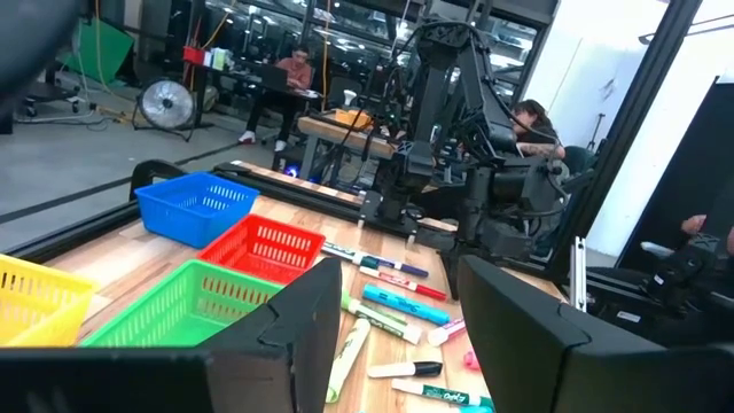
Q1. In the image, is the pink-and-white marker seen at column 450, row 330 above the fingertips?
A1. No.

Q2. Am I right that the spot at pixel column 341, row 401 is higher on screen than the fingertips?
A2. No.

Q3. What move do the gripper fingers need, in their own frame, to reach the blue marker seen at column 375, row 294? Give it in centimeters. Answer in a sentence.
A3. To touch the blue marker seen at column 375, row 294, the robot must shift its gripper 0.3 centimetres to the left, 22.5 centimetres down and 34.1 centimetres forward.

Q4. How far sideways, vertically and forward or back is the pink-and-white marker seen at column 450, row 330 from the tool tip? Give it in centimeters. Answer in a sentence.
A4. The three-part move needed to put the fingertips on the pink-and-white marker seen at column 450, row 330 is 9.2 centimetres to the right, 25.3 centimetres down and 29.9 centimetres forward.

